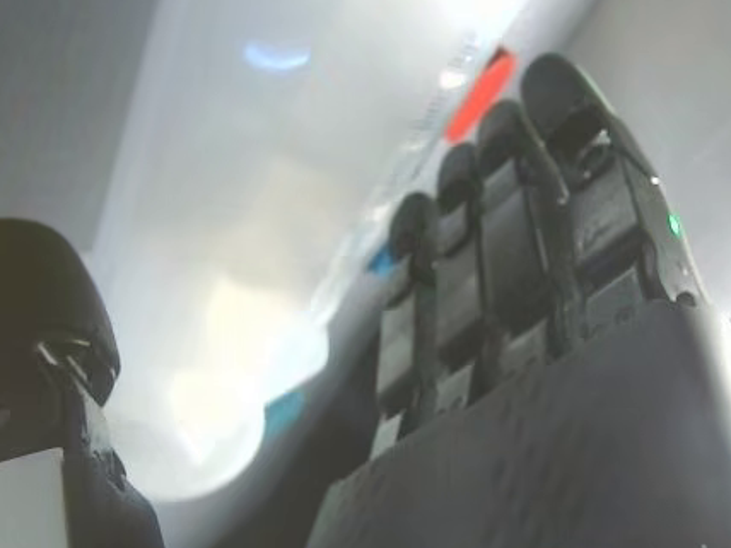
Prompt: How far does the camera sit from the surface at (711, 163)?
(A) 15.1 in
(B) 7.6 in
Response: (A)

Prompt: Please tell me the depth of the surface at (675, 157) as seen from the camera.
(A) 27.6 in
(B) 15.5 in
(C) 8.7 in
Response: (B)

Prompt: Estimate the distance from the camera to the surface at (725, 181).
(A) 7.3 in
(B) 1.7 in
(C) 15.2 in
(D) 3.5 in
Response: (C)

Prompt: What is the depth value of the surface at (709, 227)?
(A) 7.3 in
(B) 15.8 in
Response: (B)

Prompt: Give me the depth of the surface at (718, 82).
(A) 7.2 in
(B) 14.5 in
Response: (B)

